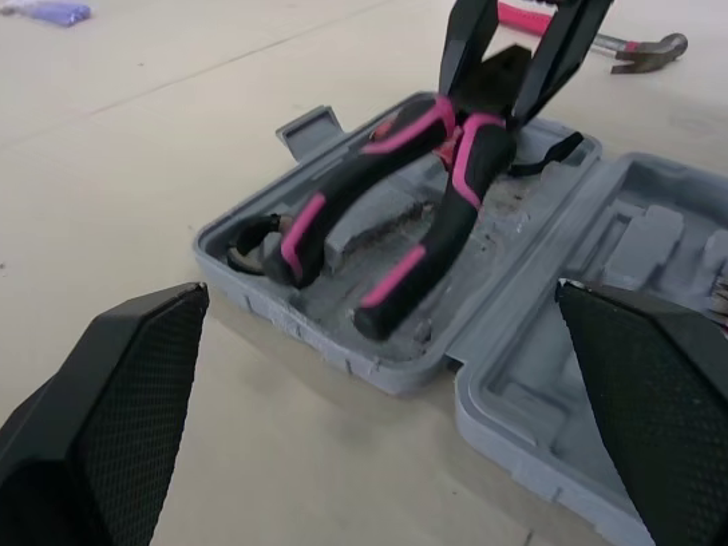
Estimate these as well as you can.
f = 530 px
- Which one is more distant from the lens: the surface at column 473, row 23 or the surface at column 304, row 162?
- the surface at column 304, row 162
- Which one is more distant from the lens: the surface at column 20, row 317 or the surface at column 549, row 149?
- the surface at column 549, row 149
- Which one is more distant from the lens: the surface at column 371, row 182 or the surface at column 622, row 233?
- the surface at column 622, row 233
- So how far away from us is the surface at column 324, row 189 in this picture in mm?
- 186 millimeters
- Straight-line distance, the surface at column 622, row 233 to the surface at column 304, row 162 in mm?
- 152 millimeters
